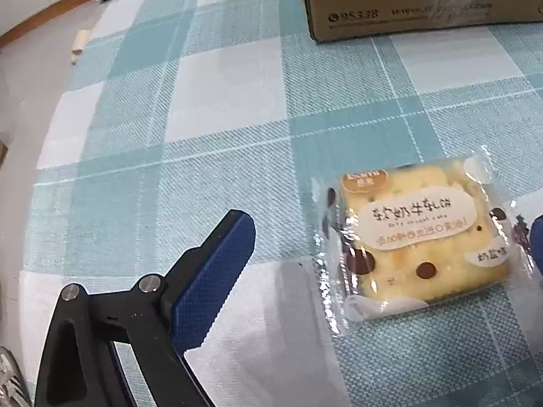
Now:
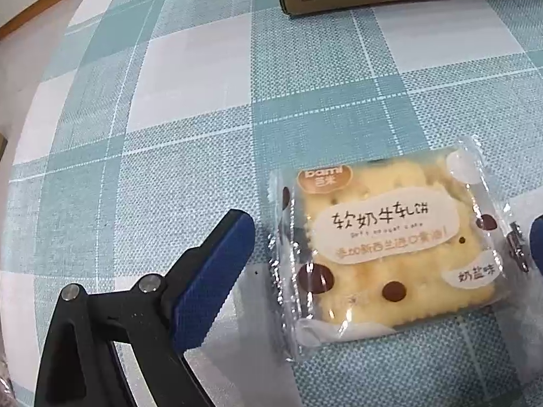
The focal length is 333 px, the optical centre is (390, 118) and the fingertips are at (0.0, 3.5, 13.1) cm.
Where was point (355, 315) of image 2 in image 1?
[394, 291]
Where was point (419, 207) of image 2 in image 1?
[443, 202]
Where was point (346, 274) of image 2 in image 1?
[385, 258]
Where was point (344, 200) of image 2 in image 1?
[381, 197]
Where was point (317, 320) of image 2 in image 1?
[362, 297]
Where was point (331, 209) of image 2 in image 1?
[371, 205]
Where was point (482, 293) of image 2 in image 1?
[497, 271]
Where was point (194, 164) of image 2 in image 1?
[237, 171]
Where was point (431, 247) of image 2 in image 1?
[454, 234]
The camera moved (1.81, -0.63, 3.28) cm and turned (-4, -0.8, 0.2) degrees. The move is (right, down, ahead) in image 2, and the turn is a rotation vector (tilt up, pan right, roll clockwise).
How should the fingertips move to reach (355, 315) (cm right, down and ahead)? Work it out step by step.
Match in image 1: (394, 291)
Lens distortion: too large to triangulate
Depth by eye: about 11.5 cm
Right of the camera: about -1.4 cm
Down from the camera: about 7.8 cm
Offset = (right, down, depth) - fingertips = (-1.4, 7.8, 11.5) - (0.0, 3.5, 13.1) = (-1.4, 4.3, -1.6) cm
Between the fingers? no
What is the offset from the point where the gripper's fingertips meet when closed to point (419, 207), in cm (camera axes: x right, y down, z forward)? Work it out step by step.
Match in image 1: (443, 202)
Lens distortion: small
With the camera's turn undone = (443, 202) rotated by (4, 0.8, -0.2) degrees = (447, 178)
Disparity in y = 178 - 207 = -29 px
Pixels from centre = 178 - 118 = 60 px
Depth = (focal length * move down - pixels from centre * move ahead) / disparity = (333 * (-0.63) - 60 * 3.28) / (-29) = (-209.79 - 196.8) / (-29) = -406.59 / (-29) = 14.0 cm
Right of the camera = (x - centre x) * depth / focal length = (419 - 390) * 14.0 / 333 = 1.2 cm
Down from the camera = (y - centre y) * depth / focal length = (207 - 118) * 14.0 / 333 = 3.7 cm
Offset = (right, down, depth) - fingertips = (1.2, 3.7, 14.0) - (0.0, 3.5, 13.1) = (1.2, 0.2, 0.9) cm
Between the fingers? maybe
